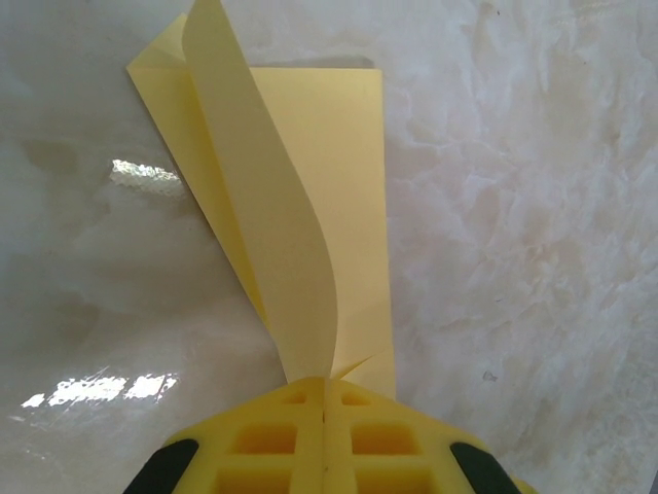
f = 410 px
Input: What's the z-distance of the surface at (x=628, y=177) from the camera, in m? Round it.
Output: 0.25 metres, roughly.
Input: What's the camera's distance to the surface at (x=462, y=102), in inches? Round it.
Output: I'd estimate 6 inches.
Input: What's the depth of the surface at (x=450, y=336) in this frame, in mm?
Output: Estimated at 184 millimetres.
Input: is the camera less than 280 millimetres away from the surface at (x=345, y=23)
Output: Yes.
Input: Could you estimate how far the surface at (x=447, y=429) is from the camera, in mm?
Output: 68 millimetres.
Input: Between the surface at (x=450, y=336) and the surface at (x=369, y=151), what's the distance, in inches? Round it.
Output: It comes to 4 inches.
